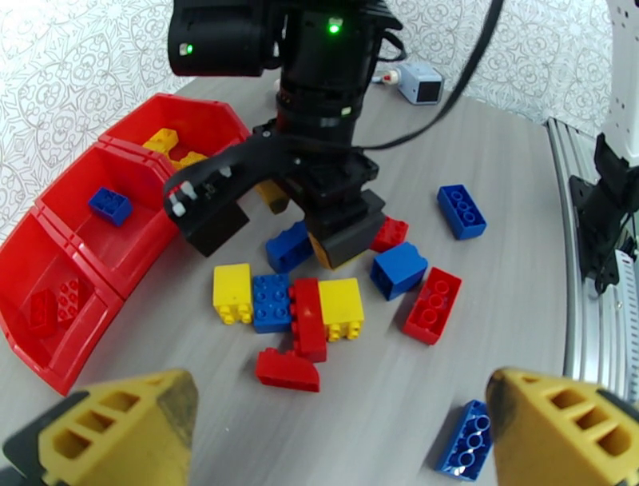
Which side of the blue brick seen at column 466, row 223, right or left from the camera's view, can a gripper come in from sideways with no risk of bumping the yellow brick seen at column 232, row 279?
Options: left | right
right
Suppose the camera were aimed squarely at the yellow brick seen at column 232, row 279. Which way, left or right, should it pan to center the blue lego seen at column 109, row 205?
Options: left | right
left
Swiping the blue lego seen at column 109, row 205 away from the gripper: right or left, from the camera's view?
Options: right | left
left
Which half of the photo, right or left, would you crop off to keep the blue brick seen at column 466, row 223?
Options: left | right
left
